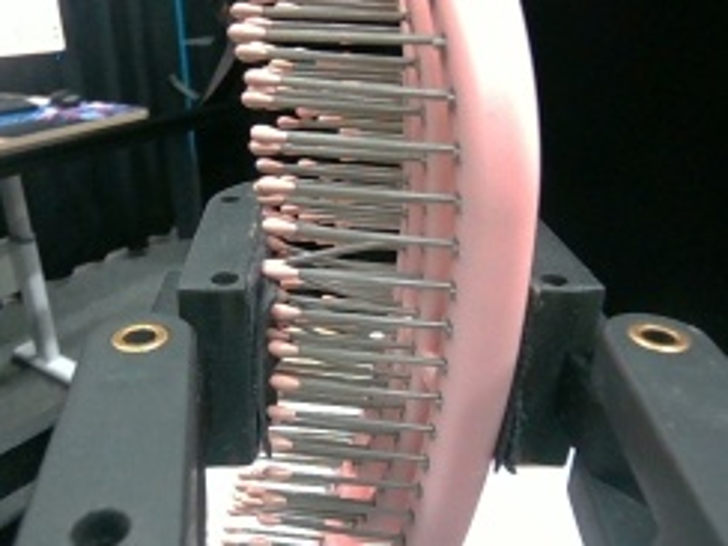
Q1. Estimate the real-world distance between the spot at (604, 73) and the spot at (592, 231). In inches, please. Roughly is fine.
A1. 11 inches

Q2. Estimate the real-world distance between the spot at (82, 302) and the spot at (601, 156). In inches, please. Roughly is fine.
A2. 69 inches

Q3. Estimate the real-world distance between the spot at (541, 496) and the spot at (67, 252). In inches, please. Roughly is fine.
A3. 89 inches

